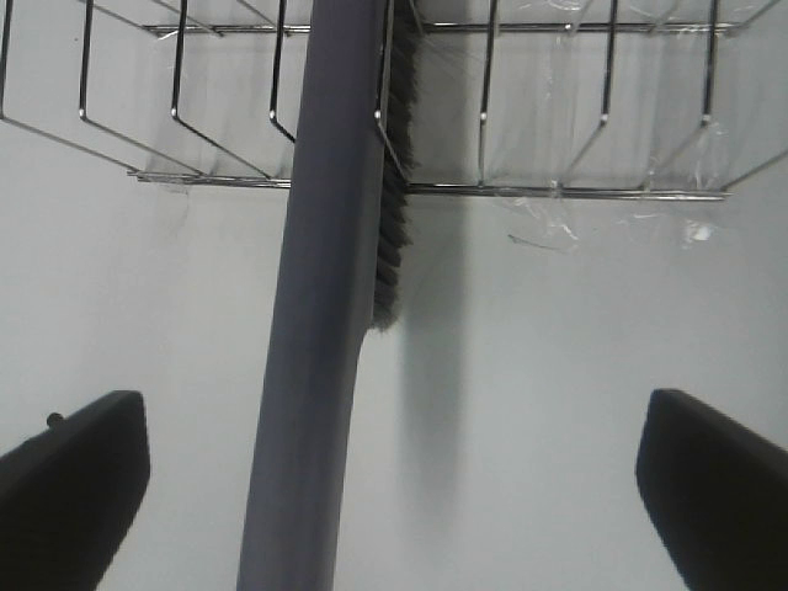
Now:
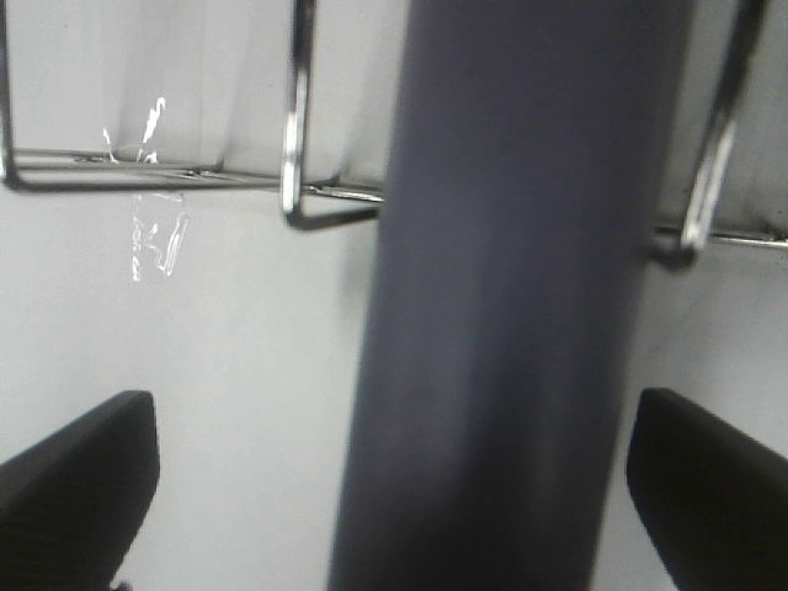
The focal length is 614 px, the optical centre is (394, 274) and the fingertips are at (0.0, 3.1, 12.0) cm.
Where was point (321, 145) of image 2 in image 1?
[270, 161]
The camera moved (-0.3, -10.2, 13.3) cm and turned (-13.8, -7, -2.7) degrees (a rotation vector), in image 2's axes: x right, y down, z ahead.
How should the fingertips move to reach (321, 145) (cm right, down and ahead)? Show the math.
In image 1: (270, 161)
Lens distortion: small
With the camera's turn undone = (270, 161) rotated by (13.8, 7, 2.7) degrees = (350, -3)
Disparity in y = -3 − 145 = -148 px
Pixels from centre = -3 − 274 = -277 px
Depth = (focal length × move down − pixels from centre × move ahead) ÷ disparity = (614 × (-10.2) − (-277) × 13.3) ÷ (-148) = (-6262.8 − (-3684.1)) ÷ (-148) = -2578.7 ÷ (-148) = 17.4 cm
Right of the camera = (x − centre x) × depth ÷ focal length = (321 − 394) × 17.4 ÷ 614 = -2.1 cm
Down from the camera = (y − centre y) × depth ÷ focal length = (145 − 274) × 17.4 ÷ 614 = -3.7 cm
Offset = (right, down, depth) − fingertips = (-2.1, -3.7, 17.4) − (0.0, 3.1, 12.0) = (-2.1, -6.8, 5.4) cm
Would the fingertips close on that exact spot? no
